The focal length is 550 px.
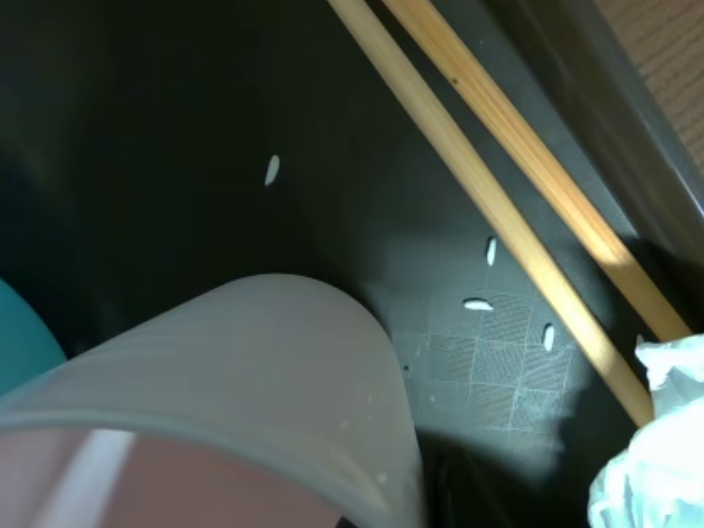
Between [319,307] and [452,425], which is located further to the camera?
[452,425]

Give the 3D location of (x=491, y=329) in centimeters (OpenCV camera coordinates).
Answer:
(3.5, 1.6, 13.5)

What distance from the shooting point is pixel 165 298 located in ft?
0.466

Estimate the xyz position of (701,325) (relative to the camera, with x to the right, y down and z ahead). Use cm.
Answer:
(8.6, 1.5, 12.5)

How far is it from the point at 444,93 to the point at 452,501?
3.35 inches

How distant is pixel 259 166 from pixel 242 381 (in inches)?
2.70

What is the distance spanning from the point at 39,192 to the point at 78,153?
0.54 inches

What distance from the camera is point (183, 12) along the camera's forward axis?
0.409 ft

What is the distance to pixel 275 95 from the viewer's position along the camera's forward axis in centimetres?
12.7

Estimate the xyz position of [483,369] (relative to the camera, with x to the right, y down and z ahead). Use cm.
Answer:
(3.4, 2.7, 13.9)

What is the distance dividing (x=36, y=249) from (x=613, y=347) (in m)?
0.143

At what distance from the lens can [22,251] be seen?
14.3 cm

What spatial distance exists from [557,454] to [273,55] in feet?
0.405

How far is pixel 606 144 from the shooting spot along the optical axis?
118 mm

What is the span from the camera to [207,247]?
0.138 metres

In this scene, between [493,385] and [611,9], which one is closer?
[611,9]

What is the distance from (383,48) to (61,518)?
10.8 centimetres

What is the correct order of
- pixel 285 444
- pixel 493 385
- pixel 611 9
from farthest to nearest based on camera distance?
1. pixel 493 385
2. pixel 611 9
3. pixel 285 444

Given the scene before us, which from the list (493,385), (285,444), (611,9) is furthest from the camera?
(493,385)

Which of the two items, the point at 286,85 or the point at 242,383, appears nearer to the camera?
the point at 242,383

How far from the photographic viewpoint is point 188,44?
126mm

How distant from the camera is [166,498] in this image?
4.37 inches

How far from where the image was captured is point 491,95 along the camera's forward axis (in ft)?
0.385
